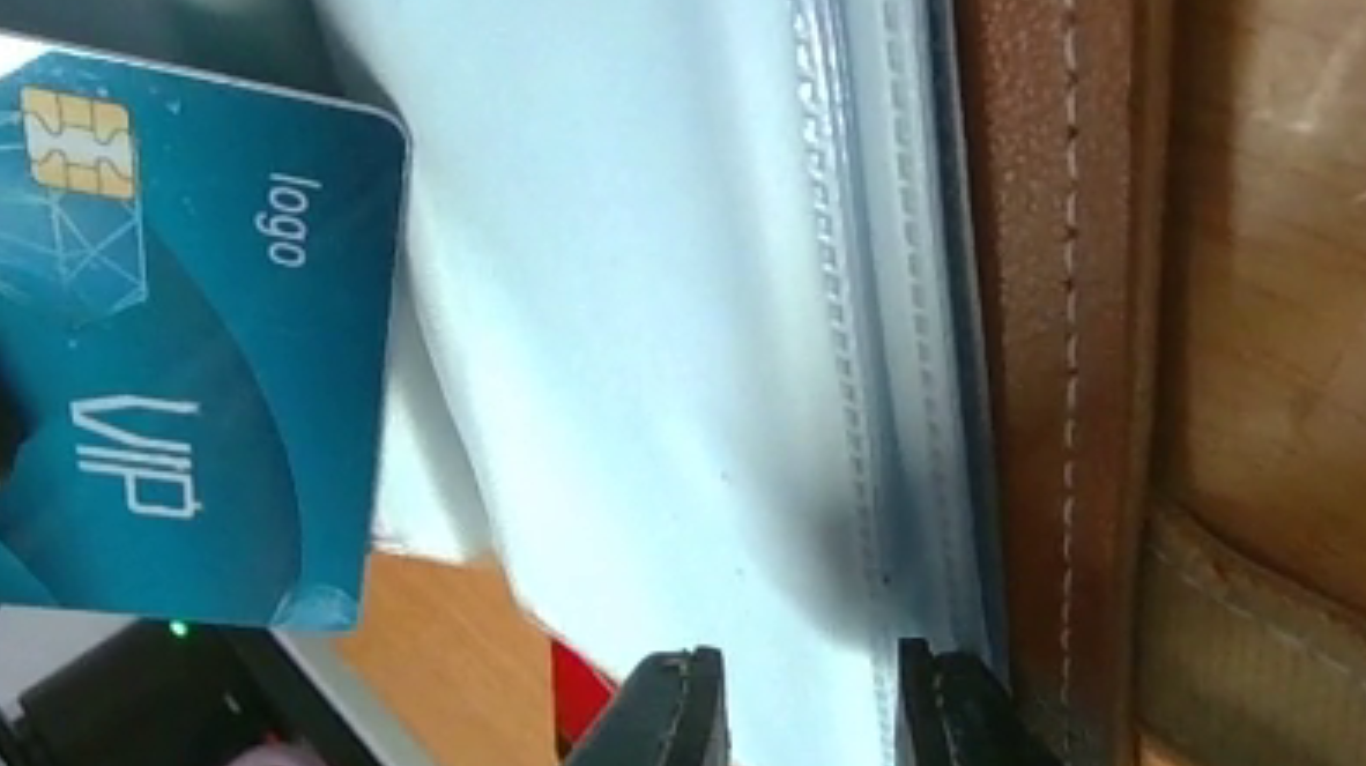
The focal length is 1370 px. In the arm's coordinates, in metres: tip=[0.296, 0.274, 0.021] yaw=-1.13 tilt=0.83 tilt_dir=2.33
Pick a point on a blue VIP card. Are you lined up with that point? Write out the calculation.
Blue VIP card: pixel (157, 247)
Spot straight below the gripper: (865, 677)
Offset right in the image ~ -0.071 m
Offset up in the image ~ 0.009 m
Image right, in the arm's axes = (cos(yaw), sin(yaw)) = (cos(-1.13), sin(-1.13)) = (0.427, -0.904)
Image up, in the arm's axes = (-sin(yaw), cos(yaw)) = (0.904, 0.427)
Move = offset right * image right + offset up * image up = -0.071 * (0.427, -0.904) + 0.009 * (0.904, 0.427) = (-0.022, 0.068) m
Goal = tip + move = (0.296, 0.274) + (-0.022, 0.068) = (0.274, 0.342) m
Distance to move = sqrt((-0.022)**2 + 0.068**2) = 0.071 m
Lined up (within 0.02 m)? 0.071 >= 0.02, so no
